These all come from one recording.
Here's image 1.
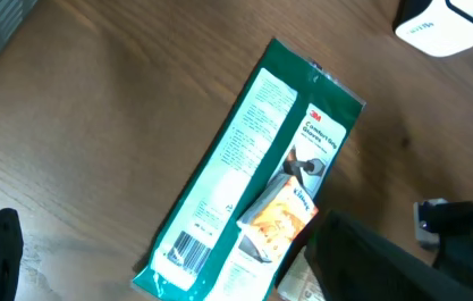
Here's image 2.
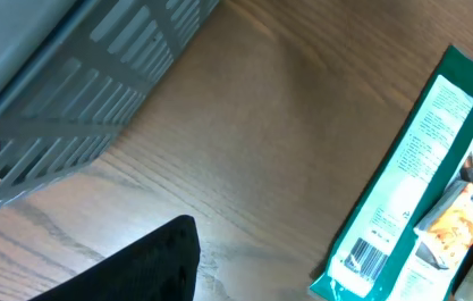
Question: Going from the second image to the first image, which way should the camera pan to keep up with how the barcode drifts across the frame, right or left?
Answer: left

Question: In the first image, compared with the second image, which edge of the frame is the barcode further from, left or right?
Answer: right

